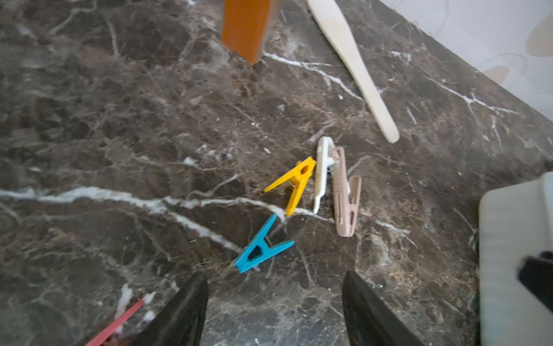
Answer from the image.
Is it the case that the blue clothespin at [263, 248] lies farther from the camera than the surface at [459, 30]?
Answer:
No.
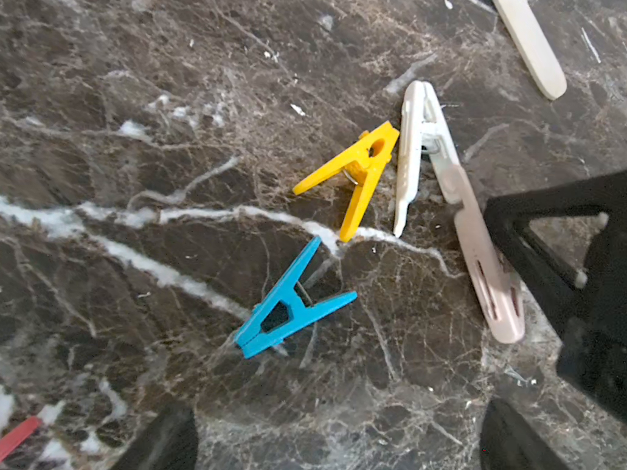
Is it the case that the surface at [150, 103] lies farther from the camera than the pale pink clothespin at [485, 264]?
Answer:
No.
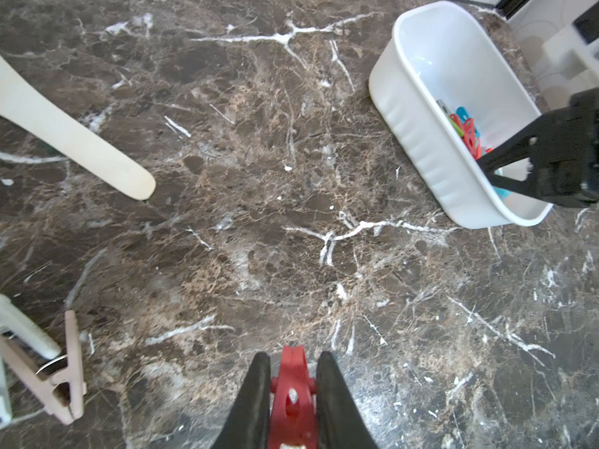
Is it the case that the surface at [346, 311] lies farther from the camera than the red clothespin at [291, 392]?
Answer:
Yes.
